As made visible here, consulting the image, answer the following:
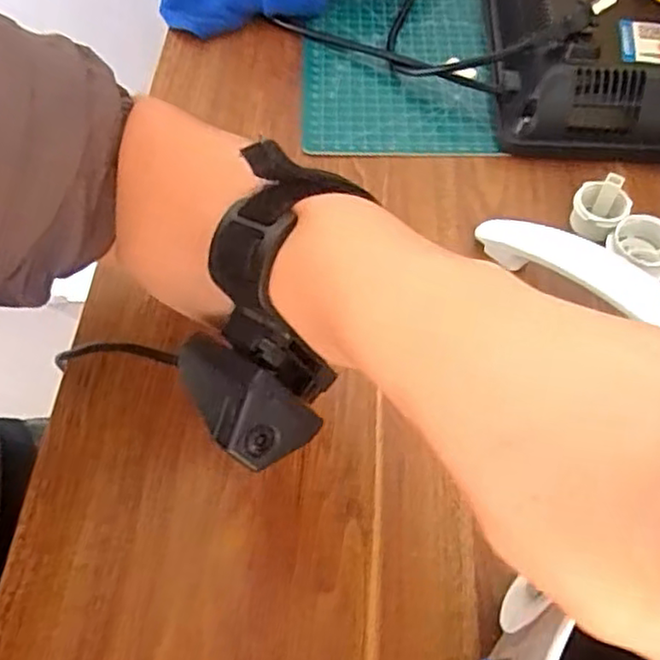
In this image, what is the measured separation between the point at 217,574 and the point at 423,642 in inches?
4.00

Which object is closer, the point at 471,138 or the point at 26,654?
the point at 26,654

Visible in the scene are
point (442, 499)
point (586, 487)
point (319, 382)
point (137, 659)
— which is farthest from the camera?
point (442, 499)

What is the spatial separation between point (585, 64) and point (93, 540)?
1.339 ft

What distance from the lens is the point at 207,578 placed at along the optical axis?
0.32 metres

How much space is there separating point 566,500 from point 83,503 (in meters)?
0.28

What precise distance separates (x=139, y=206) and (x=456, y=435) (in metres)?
0.20

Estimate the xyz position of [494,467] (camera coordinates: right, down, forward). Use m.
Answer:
(0.038, 0.032, 0.151)

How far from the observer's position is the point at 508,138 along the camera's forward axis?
0.47 metres

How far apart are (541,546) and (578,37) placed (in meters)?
0.39

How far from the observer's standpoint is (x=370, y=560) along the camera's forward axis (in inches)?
12.78

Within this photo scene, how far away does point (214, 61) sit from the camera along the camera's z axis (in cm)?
54.5

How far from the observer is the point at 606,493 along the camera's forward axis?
134mm

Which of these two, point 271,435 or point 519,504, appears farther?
point 271,435

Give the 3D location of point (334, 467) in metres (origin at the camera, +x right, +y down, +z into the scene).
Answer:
(0.004, 0.072, 0.351)

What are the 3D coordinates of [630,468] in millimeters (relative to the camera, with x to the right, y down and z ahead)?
(62, 28, 132)

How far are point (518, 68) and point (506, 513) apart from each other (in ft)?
1.32

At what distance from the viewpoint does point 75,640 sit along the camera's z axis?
0.31 m

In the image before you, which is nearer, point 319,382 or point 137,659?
point 319,382

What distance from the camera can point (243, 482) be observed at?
34.7cm

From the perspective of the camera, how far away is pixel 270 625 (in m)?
0.31

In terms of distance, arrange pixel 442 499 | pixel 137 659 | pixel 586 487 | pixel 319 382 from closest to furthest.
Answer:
pixel 586 487 < pixel 319 382 < pixel 137 659 < pixel 442 499

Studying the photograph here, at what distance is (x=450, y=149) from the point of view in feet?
1.57
